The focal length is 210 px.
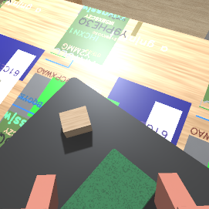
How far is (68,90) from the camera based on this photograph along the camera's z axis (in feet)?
1.086

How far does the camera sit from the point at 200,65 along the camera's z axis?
0.344 m

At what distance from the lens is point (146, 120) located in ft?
0.992

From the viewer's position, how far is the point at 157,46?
14.38 inches

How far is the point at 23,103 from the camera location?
0.323m

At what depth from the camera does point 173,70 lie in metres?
0.341

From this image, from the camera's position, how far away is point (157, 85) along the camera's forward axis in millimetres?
329

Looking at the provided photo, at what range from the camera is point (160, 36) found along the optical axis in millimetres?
375

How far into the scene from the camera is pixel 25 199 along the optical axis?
25.6cm
